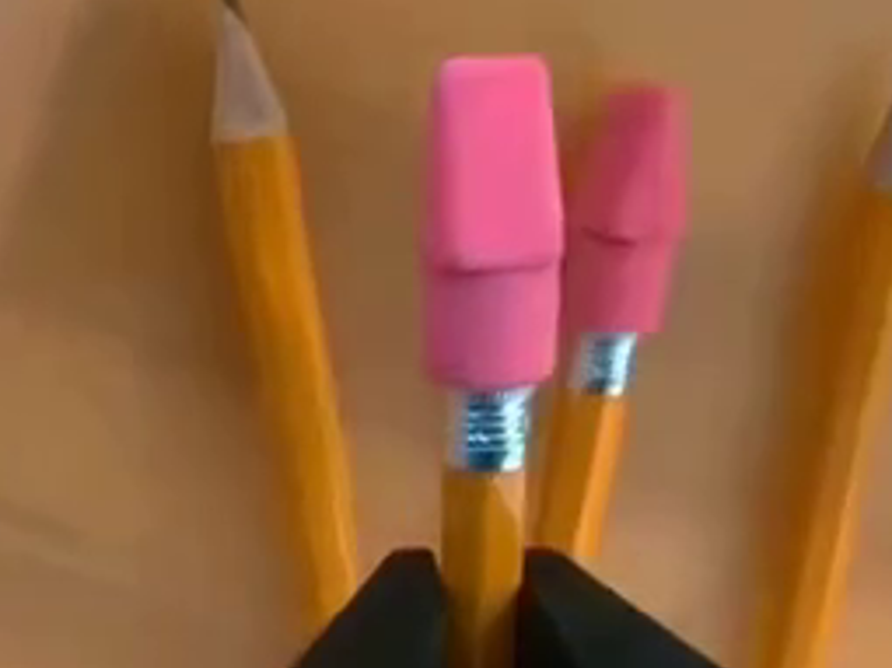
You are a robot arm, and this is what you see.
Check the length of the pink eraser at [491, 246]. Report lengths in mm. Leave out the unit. 25
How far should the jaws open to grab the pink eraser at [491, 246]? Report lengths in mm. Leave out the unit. 10
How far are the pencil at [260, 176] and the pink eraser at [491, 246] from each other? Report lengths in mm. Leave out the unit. 36
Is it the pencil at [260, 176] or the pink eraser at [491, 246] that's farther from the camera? pencil
